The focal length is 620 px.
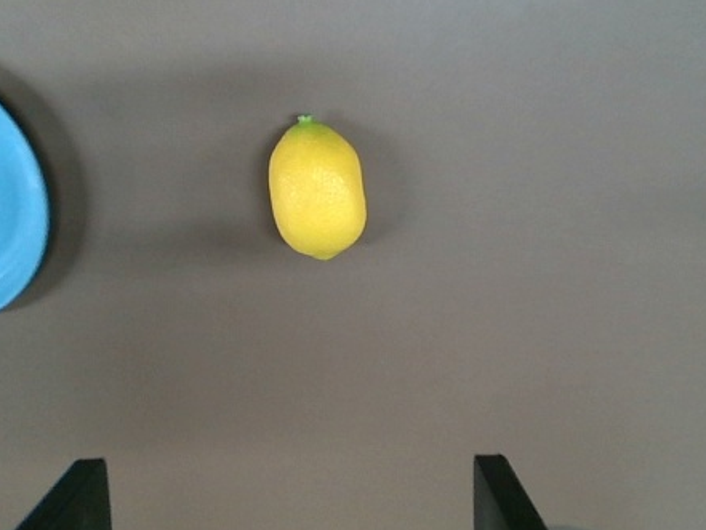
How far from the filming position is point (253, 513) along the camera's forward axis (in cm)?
53.3

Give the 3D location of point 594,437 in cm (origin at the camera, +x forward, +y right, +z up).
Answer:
(50.3, 19.2, -13.7)

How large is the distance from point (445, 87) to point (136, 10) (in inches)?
8.05

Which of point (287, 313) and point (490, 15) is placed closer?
point (490, 15)

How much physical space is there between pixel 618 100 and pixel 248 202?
25.6 cm

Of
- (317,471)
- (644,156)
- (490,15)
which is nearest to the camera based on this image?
(490,15)

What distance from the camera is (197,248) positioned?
0.44 meters

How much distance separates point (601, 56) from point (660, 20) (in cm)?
4.1

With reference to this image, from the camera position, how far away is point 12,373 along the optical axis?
0.48 metres

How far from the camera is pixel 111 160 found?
41.9 centimetres

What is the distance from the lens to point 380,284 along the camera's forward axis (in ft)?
1.49

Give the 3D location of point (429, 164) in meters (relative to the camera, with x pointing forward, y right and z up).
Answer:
(0.421, 0.052, 0.069)

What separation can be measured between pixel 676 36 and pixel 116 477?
534 mm

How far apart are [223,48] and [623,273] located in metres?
0.32

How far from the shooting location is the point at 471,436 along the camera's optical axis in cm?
50.3

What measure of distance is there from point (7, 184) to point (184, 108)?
0.14m

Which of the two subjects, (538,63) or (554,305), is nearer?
(538,63)

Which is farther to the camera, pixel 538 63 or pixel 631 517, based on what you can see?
pixel 631 517

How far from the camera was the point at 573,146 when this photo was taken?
41.6cm

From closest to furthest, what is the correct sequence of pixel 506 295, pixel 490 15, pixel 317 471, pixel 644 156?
1. pixel 490 15
2. pixel 644 156
3. pixel 506 295
4. pixel 317 471

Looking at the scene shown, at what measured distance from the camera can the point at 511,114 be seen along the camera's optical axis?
40.8cm

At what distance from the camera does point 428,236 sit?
44.0cm

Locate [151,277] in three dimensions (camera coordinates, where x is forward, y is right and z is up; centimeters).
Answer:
(45.2, -14.8, -0.9)
